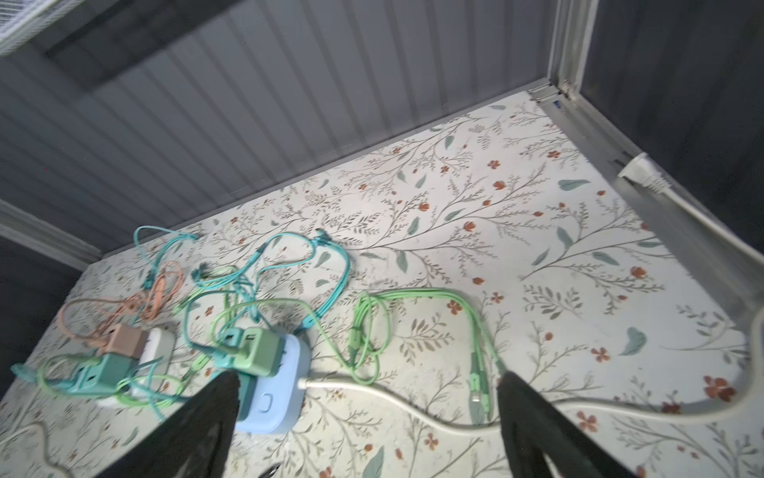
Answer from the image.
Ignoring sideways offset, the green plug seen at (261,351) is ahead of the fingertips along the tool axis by 14.6 cm.
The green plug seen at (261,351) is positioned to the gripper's left.
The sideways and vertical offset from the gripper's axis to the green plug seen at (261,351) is 11.5 cm left and 15.2 cm down.
